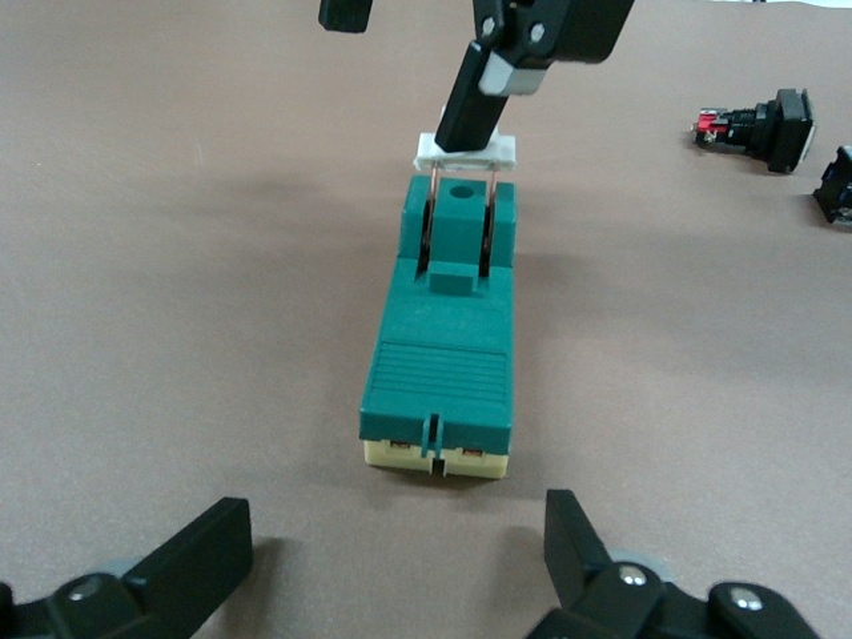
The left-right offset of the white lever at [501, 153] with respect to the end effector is 39 mm to the right.
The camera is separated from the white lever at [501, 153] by 211 mm.
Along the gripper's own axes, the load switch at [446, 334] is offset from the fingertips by 16 mm to the right, 59 mm up and 5 mm forward.
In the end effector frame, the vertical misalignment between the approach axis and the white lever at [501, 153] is 128 mm up.
